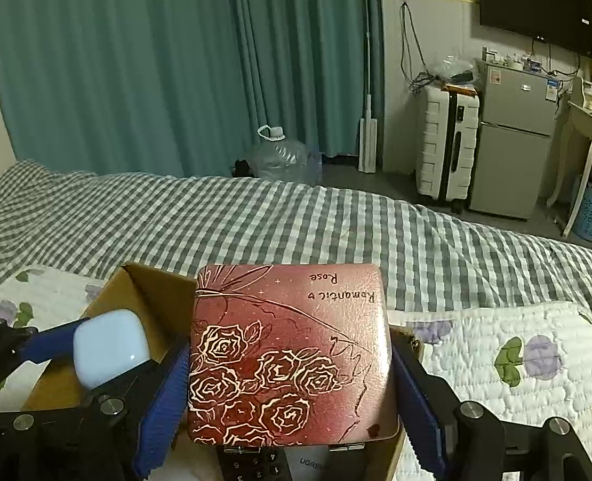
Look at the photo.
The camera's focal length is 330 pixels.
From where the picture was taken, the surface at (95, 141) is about 110 centimetres away.
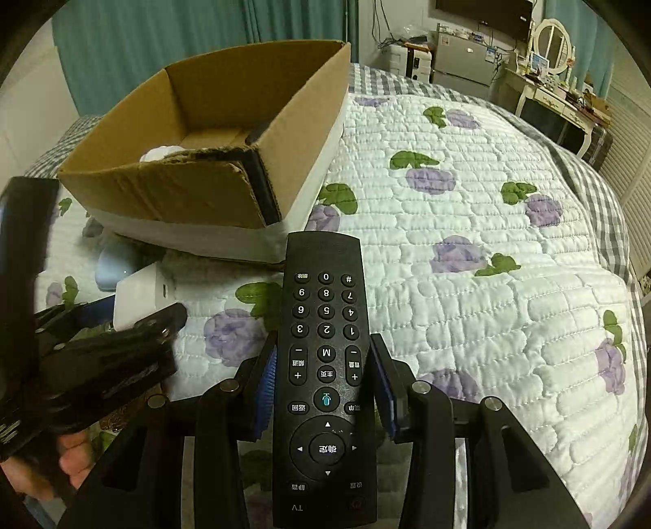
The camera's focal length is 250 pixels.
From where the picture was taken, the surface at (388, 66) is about 116 centimetres away.
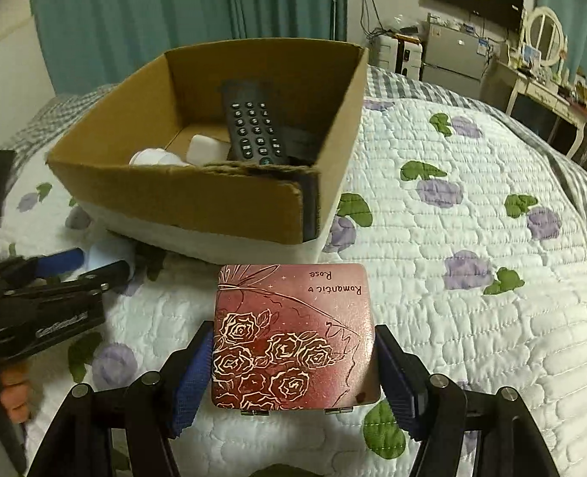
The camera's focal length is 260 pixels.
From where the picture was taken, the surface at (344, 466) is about 10 centimetres away.
